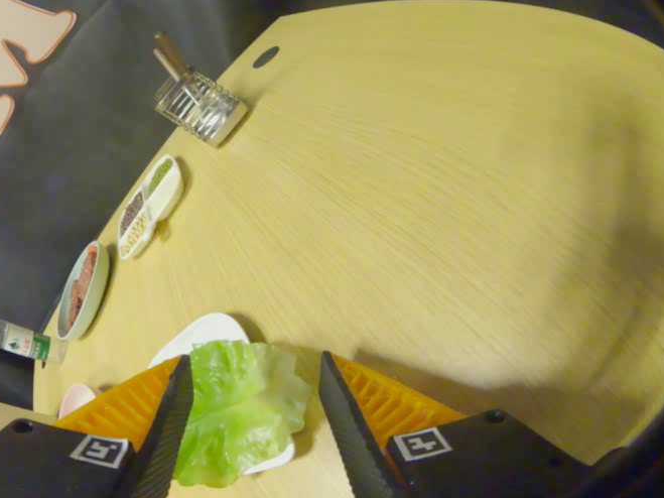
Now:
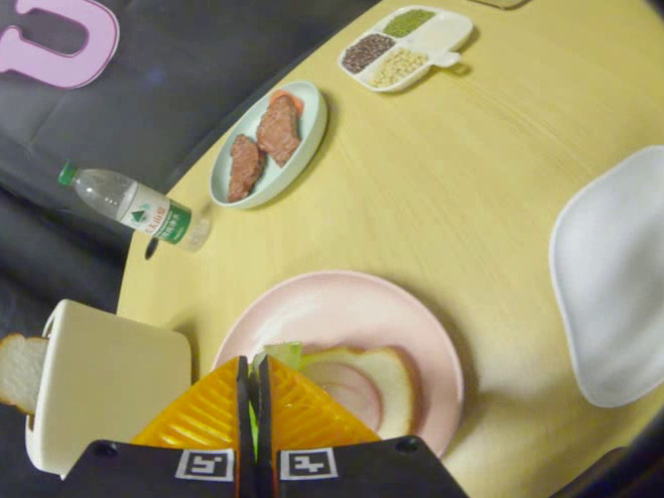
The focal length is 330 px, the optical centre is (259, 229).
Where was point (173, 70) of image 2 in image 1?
[32, 216]
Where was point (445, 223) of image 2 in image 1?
[133, 362]
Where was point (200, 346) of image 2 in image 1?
hidden
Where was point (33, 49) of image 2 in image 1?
out of view
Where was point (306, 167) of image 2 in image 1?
[96, 314]
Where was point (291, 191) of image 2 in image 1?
[91, 329]
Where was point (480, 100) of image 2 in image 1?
[164, 265]
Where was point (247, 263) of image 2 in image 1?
[77, 379]
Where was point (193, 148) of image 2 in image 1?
[63, 276]
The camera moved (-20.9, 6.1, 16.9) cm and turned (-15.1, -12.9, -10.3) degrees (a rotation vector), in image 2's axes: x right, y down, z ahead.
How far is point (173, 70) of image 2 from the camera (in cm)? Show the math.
Same point in image 1: (32, 216)
Lens distortion: too large to triangulate
Estimated depth ≈ 61.9 cm
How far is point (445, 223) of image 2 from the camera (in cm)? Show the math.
Same point in image 1: (133, 362)
Lens distortion: too large to triangulate
Estimated depth ≈ 20.3 cm
